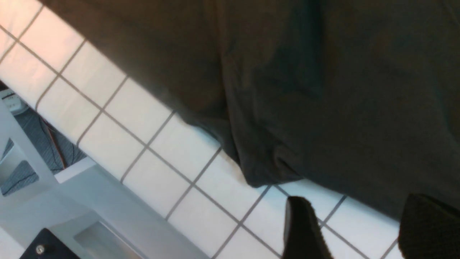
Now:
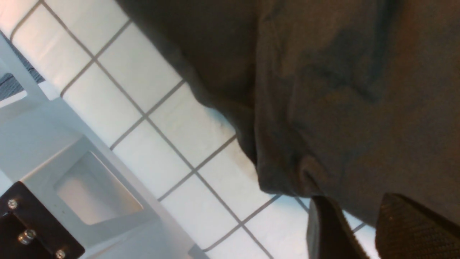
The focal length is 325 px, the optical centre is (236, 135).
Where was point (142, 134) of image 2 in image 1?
[145, 162]
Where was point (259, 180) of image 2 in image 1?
[245, 175]
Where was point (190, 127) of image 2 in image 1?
[183, 148]
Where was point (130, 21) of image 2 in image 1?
[127, 76]
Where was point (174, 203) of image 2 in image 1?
[180, 217]
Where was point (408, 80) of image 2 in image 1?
[338, 77]
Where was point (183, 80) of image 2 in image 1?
[173, 111]
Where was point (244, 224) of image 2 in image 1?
[243, 223]
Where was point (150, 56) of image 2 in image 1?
[145, 100]
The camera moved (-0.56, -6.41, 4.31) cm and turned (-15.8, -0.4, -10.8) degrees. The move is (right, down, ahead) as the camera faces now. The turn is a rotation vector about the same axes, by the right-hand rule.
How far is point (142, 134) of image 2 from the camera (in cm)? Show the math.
Match in image 1: (145, 162)
Lens distortion: small
Without the rotation = (145, 162) rotated by (15.8, 0.4, 10.8) degrees = (150, 54)
Shift in y = 54 − 134 = -80 px
Pixels from centre = 54 − 135 = -81 px
Depth = (focal length × move down − pixels from centre × move ahead) ÷ shift = (325 × (-6.41) − (-81) × 4.31) ÷ (-80) = (-2083.25 − (-349.11)) ÷ (-80) = -1734.14 ÷ (-80) = 21.7 cm
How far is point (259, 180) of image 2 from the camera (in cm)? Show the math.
Match in image 1: (245, 175)
Lens distortion: small
Without the rotation = (245, 175) rotated by (15.8, 0.4, 10.8) degrees = (248, 87)
Shift in y = 87 − 180 = -93 px
Pixels from centre = 87 − 135 = -48 px
Depth = (focal length × move down − pixels from centre × move ahead) ÷ shift = (325 × (-6.41) − (-48) × 4.31) ÷ (-93) = (-2083.25 − (-206.88)) ÷ (-93) = -1876.37 ÷ (-93) = 20.2 cm
